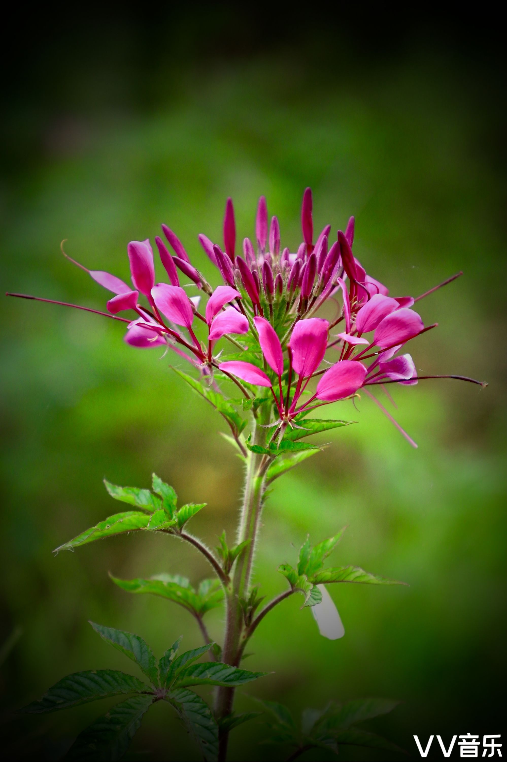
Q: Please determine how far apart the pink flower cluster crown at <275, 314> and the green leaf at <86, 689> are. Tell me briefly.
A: Just about 13.1 centimeters.
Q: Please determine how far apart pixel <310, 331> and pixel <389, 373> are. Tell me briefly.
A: Just about 4.0 centimeters.
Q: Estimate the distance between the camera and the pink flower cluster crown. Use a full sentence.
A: The camera is 18.6 centimeters from the pink flower cluster crown.
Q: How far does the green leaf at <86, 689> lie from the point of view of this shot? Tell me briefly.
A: Estimated at 14.9 centimeters.
